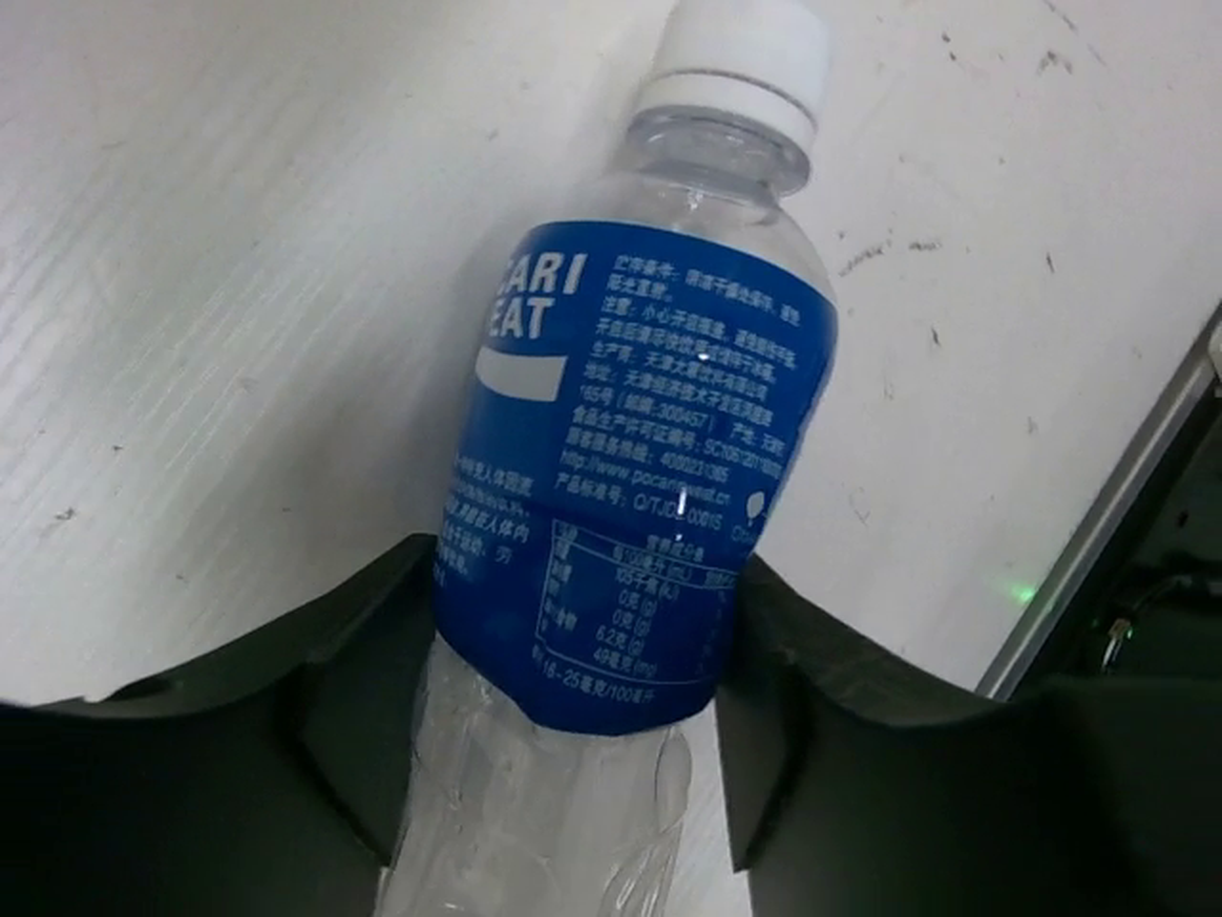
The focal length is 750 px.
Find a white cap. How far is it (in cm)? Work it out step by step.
Pixel: (749, 58)
Edge pixels: (661, 42), (826, 80)
Apparent size = sqrt((826 - 661)^2 + (80 - 42)^2) = 169 px
Physical size: about 2.8 cm
Distance = focal length * physical size / apparent size = 750 * 2.8 / 169 = 12.4 cm
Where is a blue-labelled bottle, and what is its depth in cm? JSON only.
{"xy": [655, 362], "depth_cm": 10.3}
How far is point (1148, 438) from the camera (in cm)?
26.7
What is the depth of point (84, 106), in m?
0.116
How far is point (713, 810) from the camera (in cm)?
21.1
